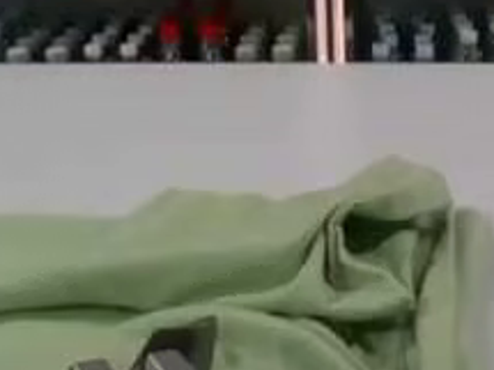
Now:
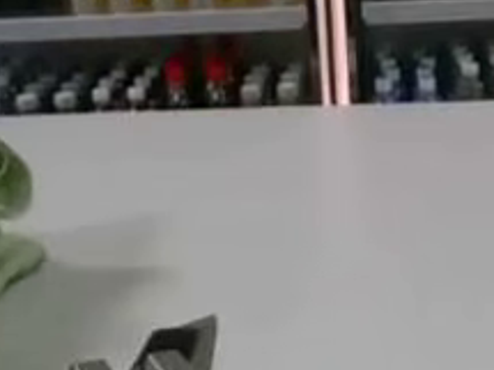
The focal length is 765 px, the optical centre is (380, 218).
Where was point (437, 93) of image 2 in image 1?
[435, 59]
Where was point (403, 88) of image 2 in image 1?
[400, 53]
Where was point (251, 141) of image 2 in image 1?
[242, 100]
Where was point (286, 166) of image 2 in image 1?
[265, 123]
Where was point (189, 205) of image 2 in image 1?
[162, 159]
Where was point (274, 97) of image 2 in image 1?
[269, 58]
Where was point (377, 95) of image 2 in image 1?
[375, 59]
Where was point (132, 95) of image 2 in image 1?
[124, 51]
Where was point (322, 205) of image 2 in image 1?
[299, 163]
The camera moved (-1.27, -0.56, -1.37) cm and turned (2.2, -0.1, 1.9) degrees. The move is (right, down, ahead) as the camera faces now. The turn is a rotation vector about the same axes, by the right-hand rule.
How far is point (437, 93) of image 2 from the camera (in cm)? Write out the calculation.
Match in image 1: (435, 59)
Lens distortion: small
Corrected for the turn = (435, 59) rotated by (-2.2, 0.1, -1.9) degrees = (431, 88)
Shift in x = 431 - 437 = -6 px, too small to triangulate
Depth by eye ≈ 149.6 cm
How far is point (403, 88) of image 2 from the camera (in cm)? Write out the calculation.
Match in image 1: (400, 53)
Lens distortion: small
Corrected for the turn = (400, 53) rotated by (-2.2, 0.1, -1.9) degrees = (396, 83)
Shift in x = 396 - 403 = -7 px, too small to triangulate
Depth by eye ≈ 151.8 cm
